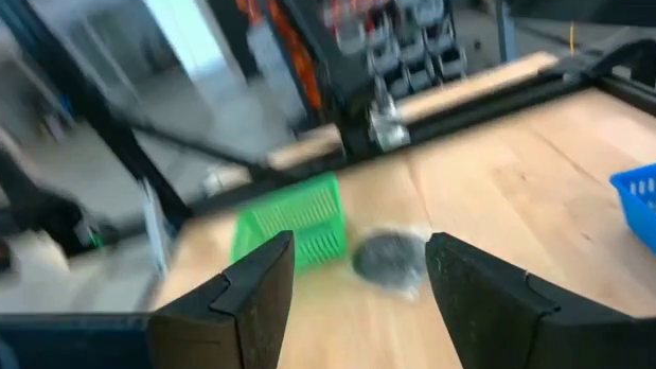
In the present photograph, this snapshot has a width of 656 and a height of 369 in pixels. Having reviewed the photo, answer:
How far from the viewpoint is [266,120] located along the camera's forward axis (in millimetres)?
3242

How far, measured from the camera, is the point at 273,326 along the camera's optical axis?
80 millimetres

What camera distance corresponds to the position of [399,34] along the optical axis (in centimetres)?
199.5

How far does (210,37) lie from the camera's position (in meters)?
4.296

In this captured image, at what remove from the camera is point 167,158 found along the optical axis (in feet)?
10.099

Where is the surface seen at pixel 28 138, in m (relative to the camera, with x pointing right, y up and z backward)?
(-3.646, 0.560, -4.109)

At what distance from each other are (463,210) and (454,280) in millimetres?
357

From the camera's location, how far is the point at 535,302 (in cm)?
6.1

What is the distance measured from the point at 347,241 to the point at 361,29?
183.4 centimetres

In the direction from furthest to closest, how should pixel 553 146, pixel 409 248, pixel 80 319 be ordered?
1. pixel 553 146
2. pixel 409 248
3. pixel 80 319

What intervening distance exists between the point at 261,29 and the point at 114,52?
9.927 feet

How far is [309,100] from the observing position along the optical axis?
2666mm

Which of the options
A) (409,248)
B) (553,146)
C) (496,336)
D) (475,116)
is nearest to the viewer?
(496,336)

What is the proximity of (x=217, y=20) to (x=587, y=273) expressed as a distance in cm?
439.9

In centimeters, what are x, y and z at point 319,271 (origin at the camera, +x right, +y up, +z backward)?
(-1.1, -10.9, -42.5)

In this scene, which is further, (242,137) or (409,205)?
(242,137)

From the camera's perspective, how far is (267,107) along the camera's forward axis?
3.544 meters

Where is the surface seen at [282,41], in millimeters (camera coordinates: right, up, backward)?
(-322, 1007, -2417)

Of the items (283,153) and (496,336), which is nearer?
(496,336)

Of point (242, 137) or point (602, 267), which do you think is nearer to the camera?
point (602, 267)

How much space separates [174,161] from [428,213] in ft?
9.905

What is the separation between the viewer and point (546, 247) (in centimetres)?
33.8

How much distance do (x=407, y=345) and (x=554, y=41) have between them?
3033 mm
